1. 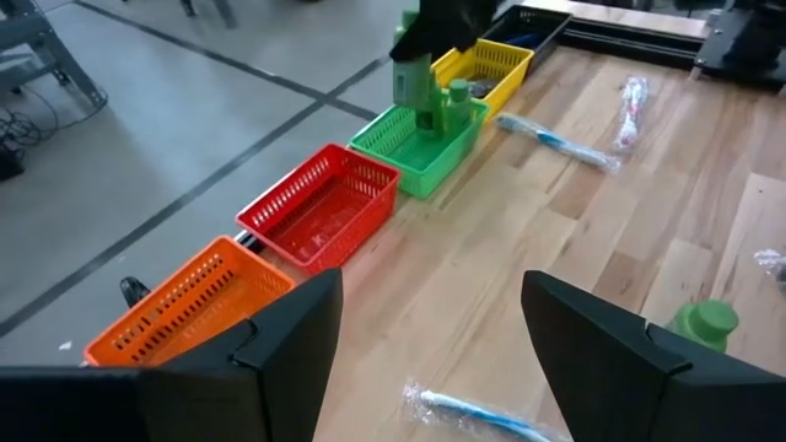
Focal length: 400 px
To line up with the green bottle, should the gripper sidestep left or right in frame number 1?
right
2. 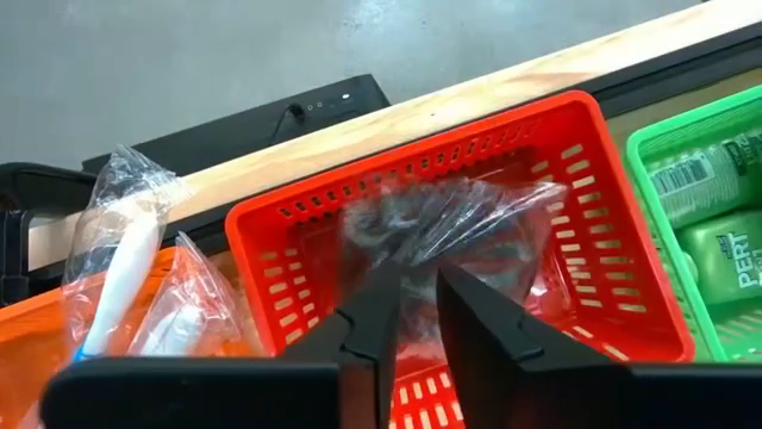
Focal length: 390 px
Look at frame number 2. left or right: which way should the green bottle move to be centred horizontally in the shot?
left
